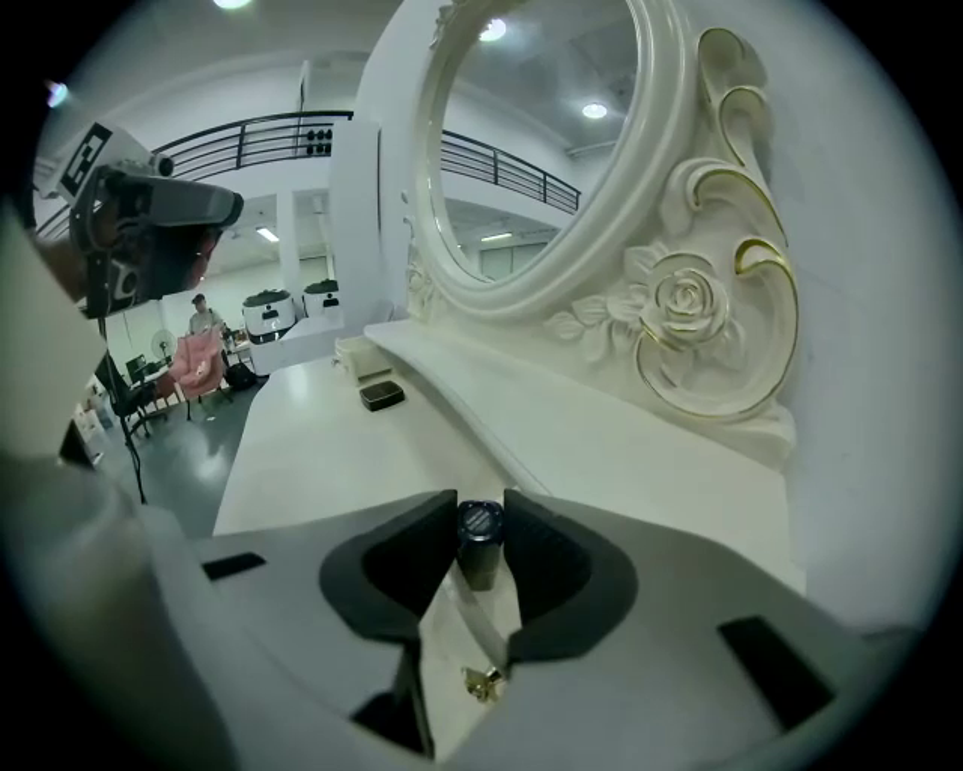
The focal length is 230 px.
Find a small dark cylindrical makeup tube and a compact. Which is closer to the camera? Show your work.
Small dark cylindrical makeup tube: pixel (479, 541), depth ≈ 9.5 cm
Compact: pixel (382, 396), depth ≈ 35.9 cm
Comparison: 9.5 < 35.9
Answer: small dark cylindrical makeup tube
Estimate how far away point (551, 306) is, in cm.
22.7
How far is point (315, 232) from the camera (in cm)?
281.6
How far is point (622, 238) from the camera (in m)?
0.146
